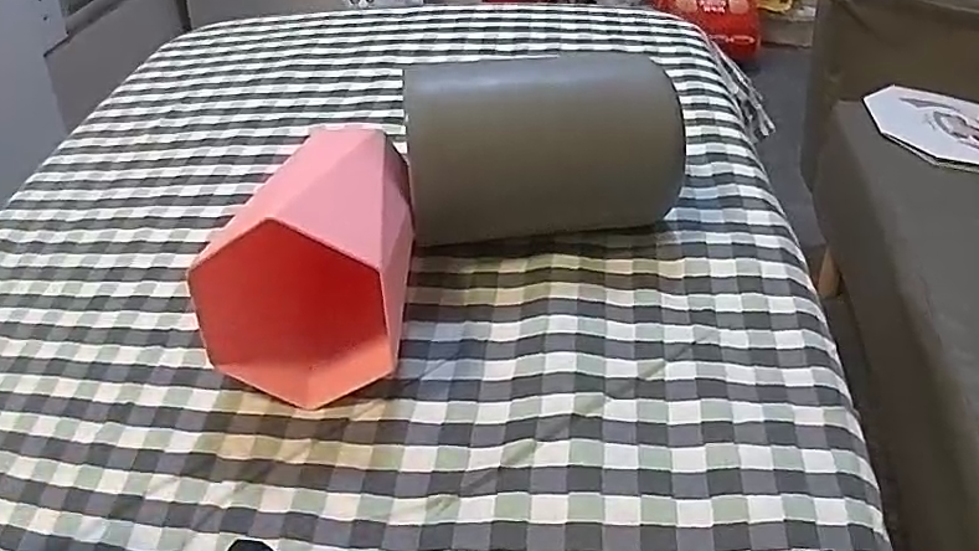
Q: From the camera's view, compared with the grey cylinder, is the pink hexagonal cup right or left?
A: Left.
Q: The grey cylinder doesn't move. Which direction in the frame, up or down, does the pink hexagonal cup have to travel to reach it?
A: Up.
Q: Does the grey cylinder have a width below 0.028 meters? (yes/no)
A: No.
